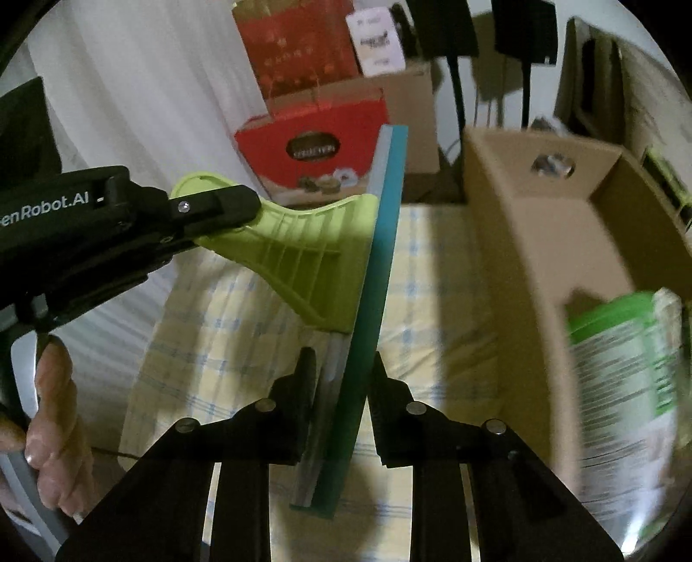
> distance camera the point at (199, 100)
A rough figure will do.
about 12 in
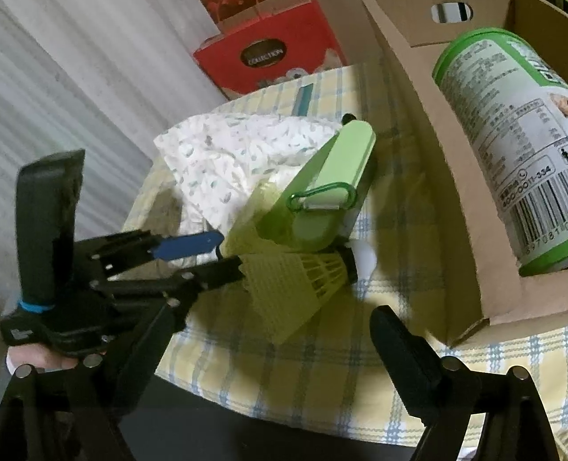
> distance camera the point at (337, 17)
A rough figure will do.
about 19 in
